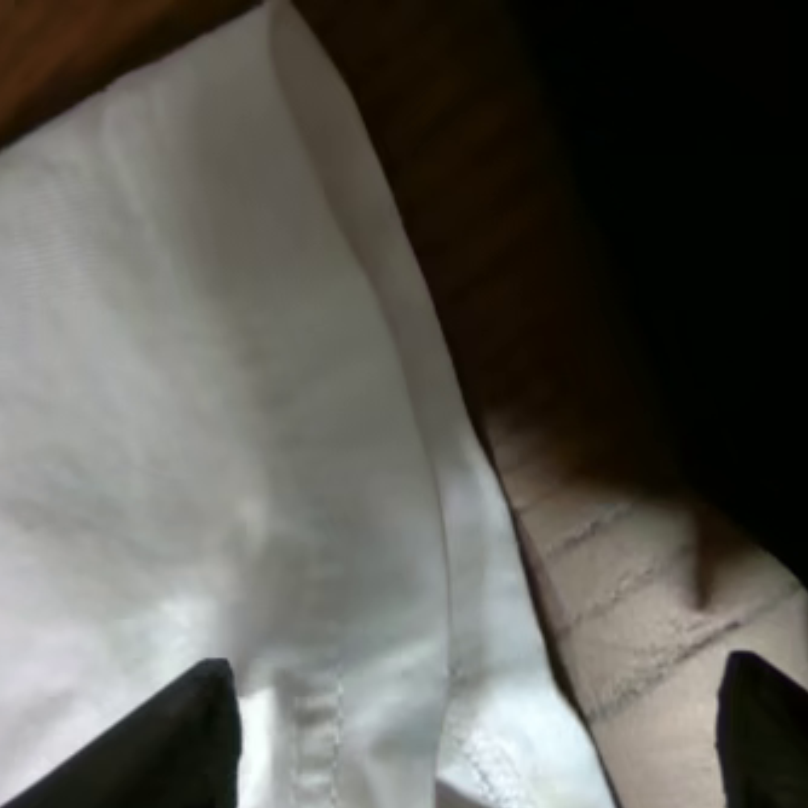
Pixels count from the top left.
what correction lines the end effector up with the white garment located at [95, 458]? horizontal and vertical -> 5.0 cm left and 2.5 cm up, roughly.
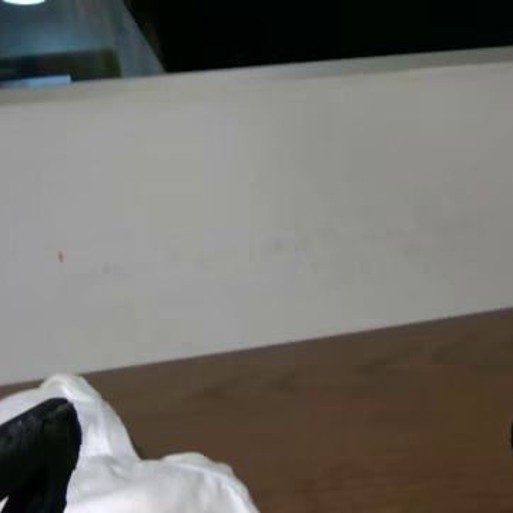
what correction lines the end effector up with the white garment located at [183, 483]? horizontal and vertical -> 7.1 cm left and 17.7 cm down, roughly.
